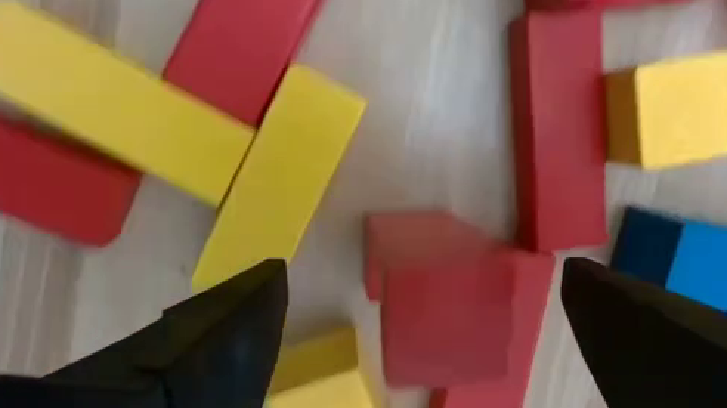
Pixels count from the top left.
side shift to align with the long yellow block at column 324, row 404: 2.8 cm left
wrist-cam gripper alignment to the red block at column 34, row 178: 11.1 cm left, 1.2 cm up
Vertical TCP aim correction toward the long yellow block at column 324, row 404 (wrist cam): Down
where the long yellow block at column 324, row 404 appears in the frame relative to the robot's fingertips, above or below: Below
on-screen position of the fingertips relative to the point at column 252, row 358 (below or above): Above
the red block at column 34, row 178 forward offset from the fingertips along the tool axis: 3.4 cm
